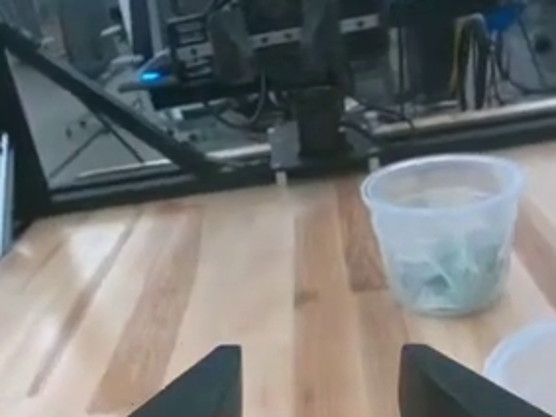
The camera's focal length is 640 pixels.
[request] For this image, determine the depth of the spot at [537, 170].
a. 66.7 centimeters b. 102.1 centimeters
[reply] a. 66.7 centimeters
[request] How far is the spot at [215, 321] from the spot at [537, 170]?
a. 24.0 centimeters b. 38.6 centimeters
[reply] b. 38.6 centimeters
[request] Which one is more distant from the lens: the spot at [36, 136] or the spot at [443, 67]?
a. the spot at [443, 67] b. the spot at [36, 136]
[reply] a. the spot at [443, 67]
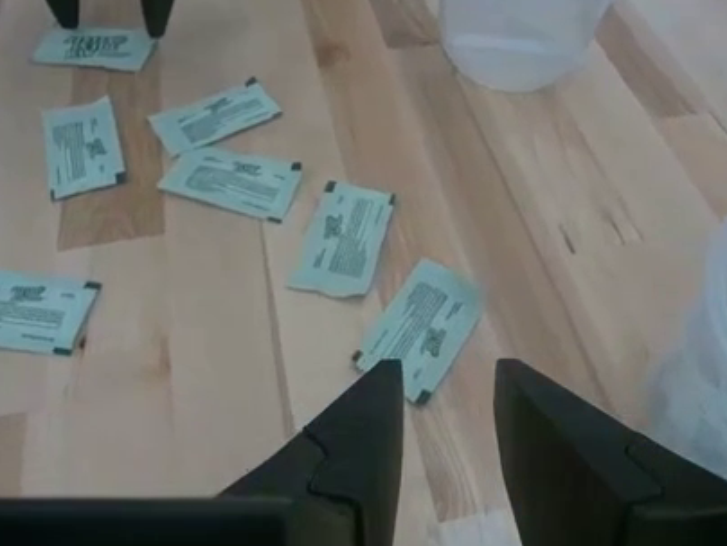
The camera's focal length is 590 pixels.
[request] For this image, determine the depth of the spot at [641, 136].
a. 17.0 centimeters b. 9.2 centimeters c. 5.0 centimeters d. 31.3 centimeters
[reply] d. 31.3 centimeters
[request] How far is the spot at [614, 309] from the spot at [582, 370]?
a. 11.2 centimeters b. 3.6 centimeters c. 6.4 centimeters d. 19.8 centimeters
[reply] b. 3.6 centimeters
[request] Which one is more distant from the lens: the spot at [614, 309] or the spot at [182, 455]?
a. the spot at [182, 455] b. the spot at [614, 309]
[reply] b. the spot at [614, 309]
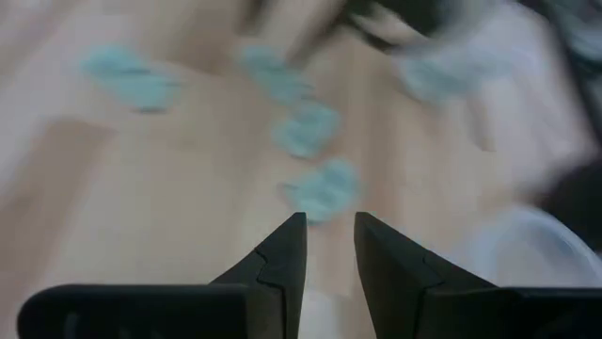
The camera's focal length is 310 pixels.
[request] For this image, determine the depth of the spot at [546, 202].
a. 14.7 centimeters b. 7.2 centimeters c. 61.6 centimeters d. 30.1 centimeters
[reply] d. 30.1 centimeters
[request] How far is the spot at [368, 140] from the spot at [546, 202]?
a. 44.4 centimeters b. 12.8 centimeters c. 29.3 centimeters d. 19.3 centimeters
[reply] d. 19.3 centimeters
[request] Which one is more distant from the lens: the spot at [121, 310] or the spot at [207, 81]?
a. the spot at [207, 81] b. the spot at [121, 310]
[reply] a. the spot at [207, 81]
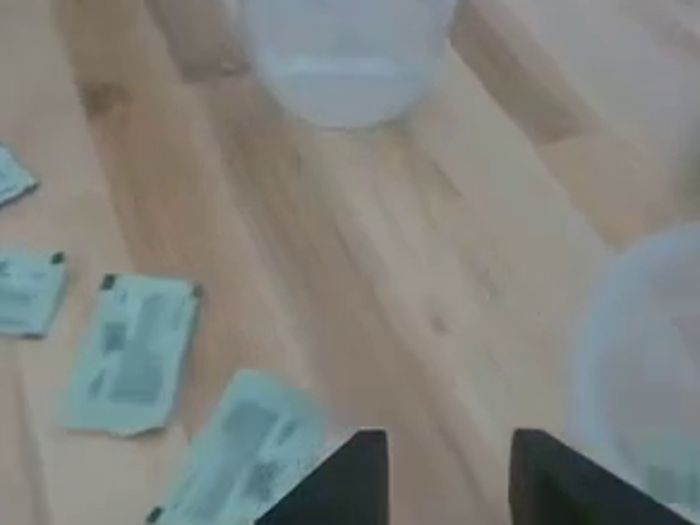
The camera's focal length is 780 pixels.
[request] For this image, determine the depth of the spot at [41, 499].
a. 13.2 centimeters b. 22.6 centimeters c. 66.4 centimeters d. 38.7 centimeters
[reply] b. 22.6 centimeters
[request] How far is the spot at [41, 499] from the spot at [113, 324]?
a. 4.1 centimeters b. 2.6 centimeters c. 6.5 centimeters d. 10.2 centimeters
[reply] c. 6.5 centimeters
